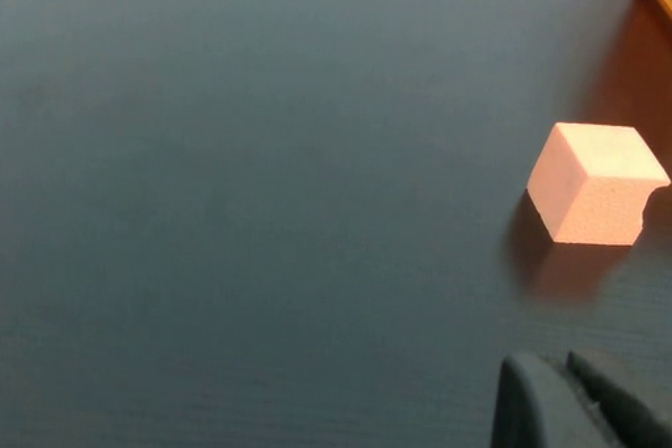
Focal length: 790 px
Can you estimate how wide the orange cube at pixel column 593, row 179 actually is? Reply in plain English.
A gripper closing on the orange cube at pixel column 593, row 179 needs an opening of about 2.1in.

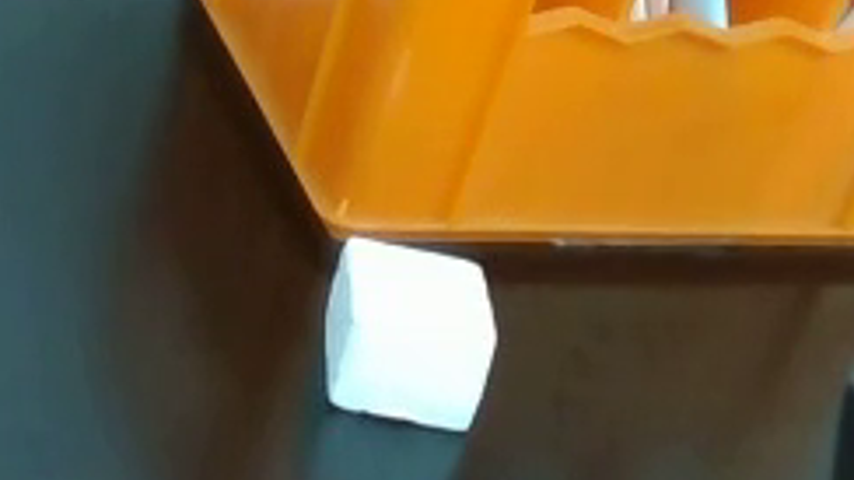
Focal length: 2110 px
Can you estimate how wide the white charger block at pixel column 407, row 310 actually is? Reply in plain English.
A gripper closing on the white charger block at pixel column 407, row 310 needs an opening of about 1.6in.

